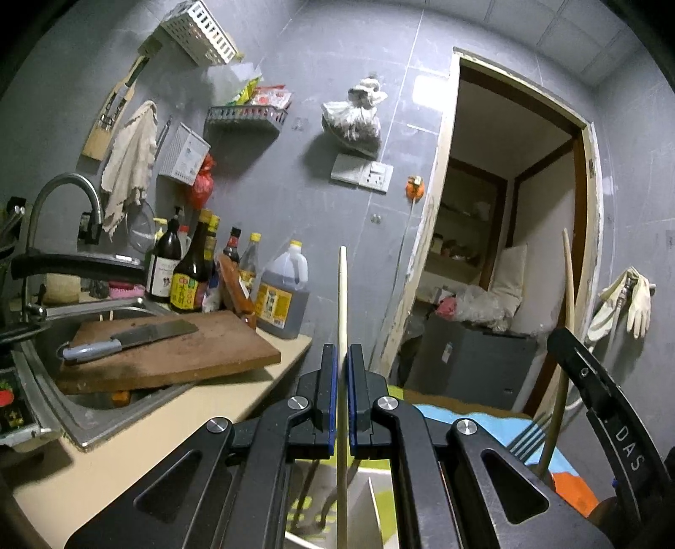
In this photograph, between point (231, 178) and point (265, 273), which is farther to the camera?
point (231, 178)

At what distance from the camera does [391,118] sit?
0.688 metres

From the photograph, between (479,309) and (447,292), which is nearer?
(479,309)

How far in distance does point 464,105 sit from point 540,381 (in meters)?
1.723

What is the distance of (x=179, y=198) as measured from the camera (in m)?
0.682

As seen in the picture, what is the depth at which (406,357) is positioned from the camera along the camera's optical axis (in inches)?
65.38

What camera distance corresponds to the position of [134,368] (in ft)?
0.852

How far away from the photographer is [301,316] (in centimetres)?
68.7

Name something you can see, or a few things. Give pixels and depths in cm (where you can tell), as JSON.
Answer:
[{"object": "wooden cutting board", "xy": [203, 359], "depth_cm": 33.7}, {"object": "cleaver", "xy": [139, 336], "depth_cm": 34.0}, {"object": "pale chopstick", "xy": [343, 287]}, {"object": "white divided holder", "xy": [373, 503]}, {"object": "open doorway", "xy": [506, 254], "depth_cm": 154.6}, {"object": "steel sink", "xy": [85, 422]}]

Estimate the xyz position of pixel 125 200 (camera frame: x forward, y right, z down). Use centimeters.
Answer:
(44.1, -51.7, -20.5)

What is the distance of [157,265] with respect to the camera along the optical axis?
21.65 inches

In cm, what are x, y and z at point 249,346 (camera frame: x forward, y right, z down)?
(41.0, -15.1, 10.4)

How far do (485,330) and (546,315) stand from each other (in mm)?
385

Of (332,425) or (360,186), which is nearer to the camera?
(332,425)

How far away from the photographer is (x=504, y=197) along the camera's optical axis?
175.5cm

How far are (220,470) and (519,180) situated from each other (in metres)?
2.309

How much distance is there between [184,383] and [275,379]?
17.1 cm

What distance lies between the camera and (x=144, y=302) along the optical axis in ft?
1.714
